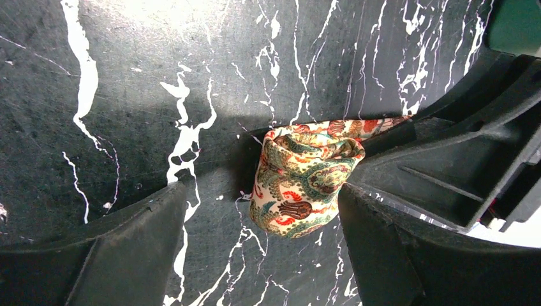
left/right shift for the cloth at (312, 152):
right: 28 millimetres
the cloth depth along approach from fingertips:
14 millimetres
